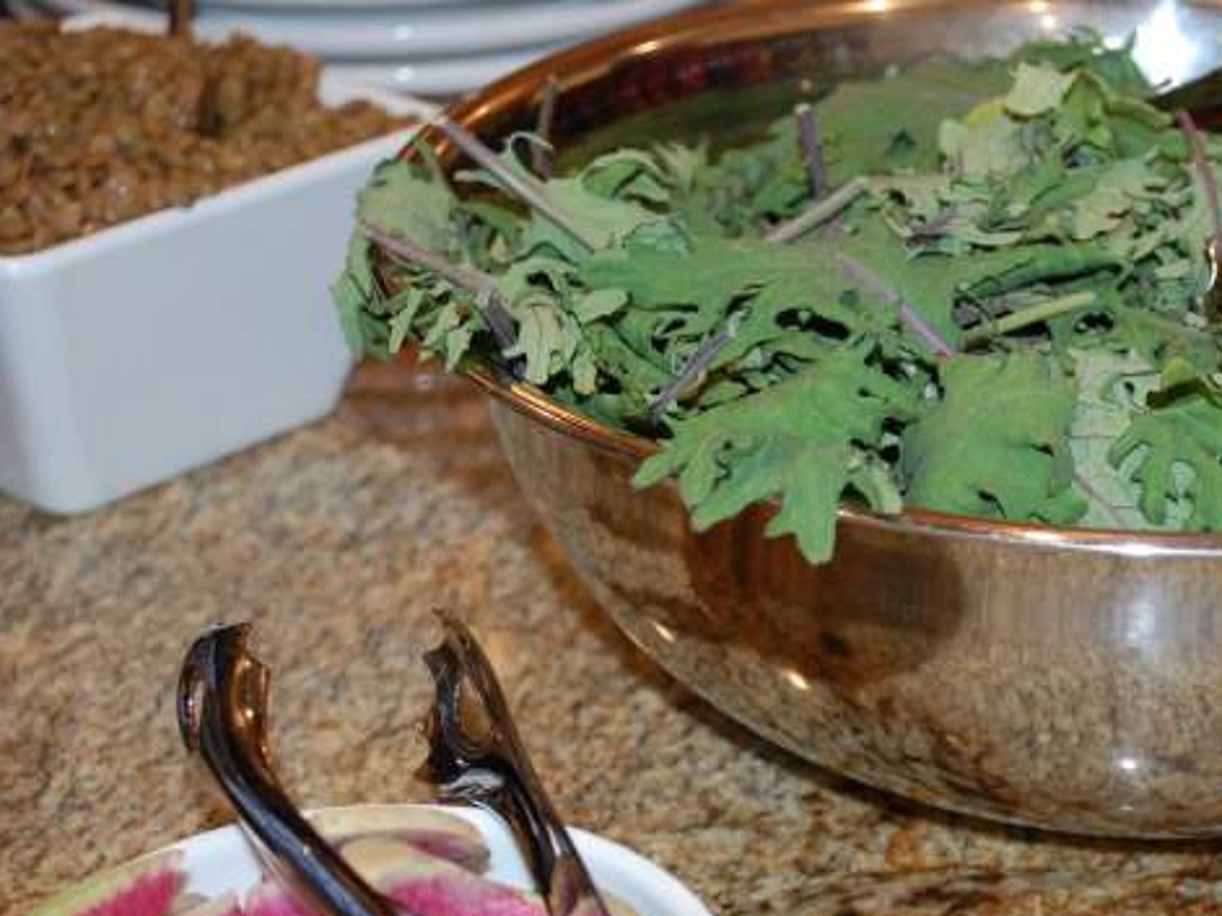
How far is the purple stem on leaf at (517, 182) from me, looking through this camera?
Depth: 834 millimetres.
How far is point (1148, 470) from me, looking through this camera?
Depth: 745 millimetres.
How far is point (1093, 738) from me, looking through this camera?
Depth: 744 millimetres.
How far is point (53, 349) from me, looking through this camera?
Depth: 973 millimetres.
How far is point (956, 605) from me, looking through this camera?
Depth: 720 millimetres.
